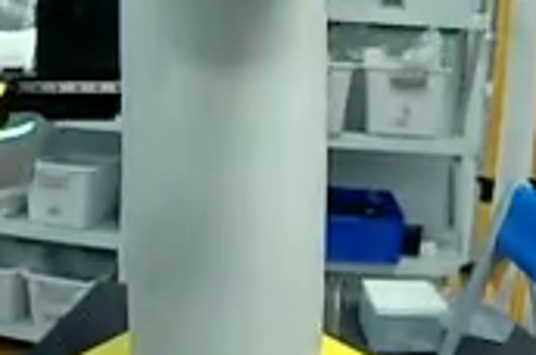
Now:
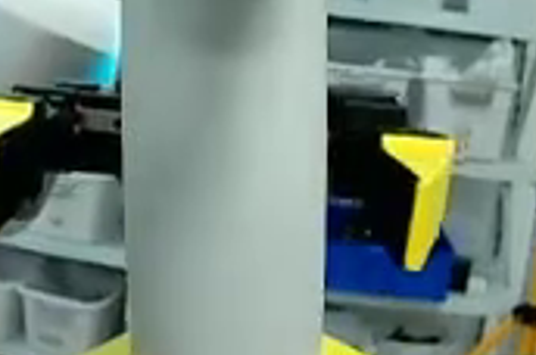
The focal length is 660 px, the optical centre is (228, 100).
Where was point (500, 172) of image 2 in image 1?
[446, 147]
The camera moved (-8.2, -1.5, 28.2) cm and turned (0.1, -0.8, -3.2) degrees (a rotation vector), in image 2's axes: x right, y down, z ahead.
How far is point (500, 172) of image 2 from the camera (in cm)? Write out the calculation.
Same point in image 1: (446, 147)
Lens distortion: too large to triangulate
Depth by eye ≈ 177.9 cm
